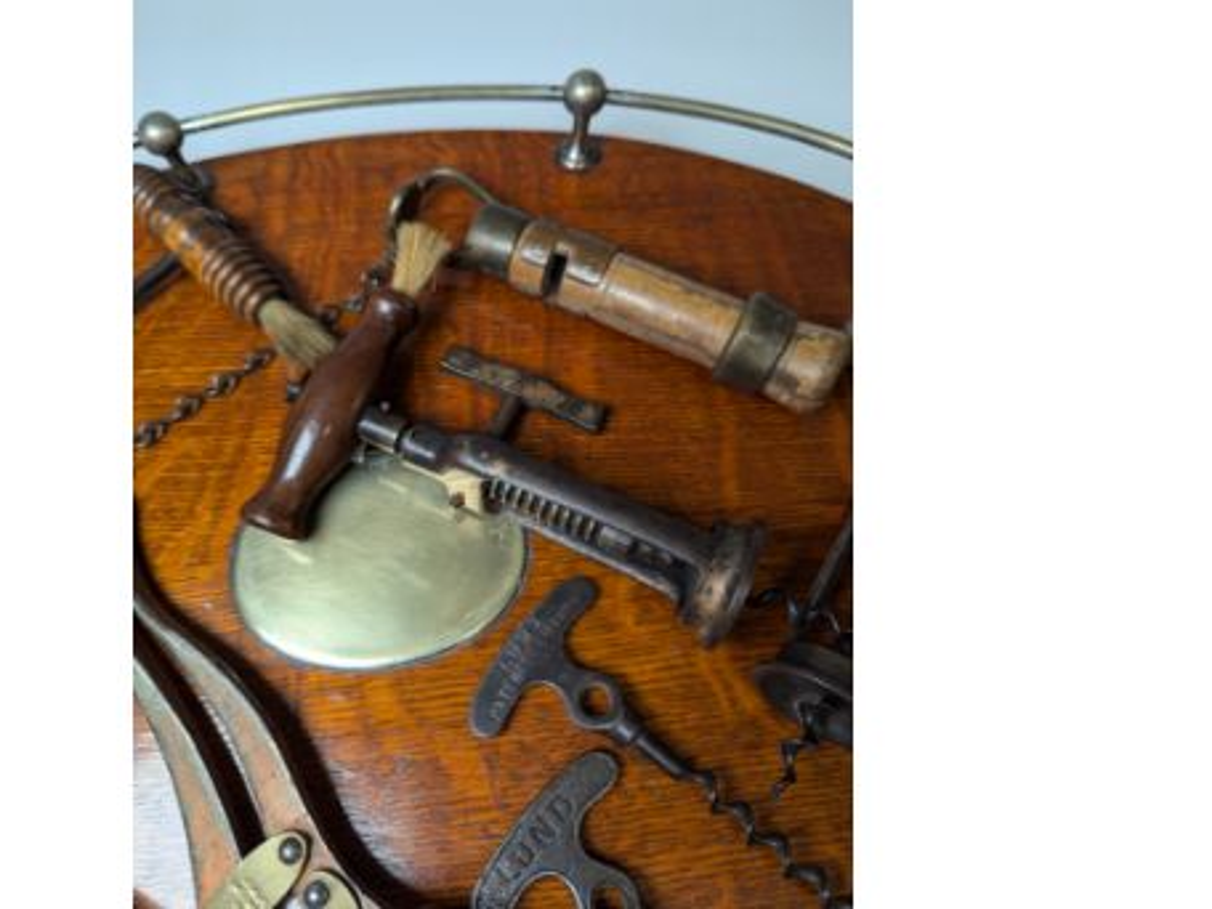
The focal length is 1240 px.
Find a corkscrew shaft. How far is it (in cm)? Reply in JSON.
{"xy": [588, 519], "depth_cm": 38.3}
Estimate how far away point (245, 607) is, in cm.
40.7
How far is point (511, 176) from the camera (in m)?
0.518
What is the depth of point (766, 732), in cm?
38.6
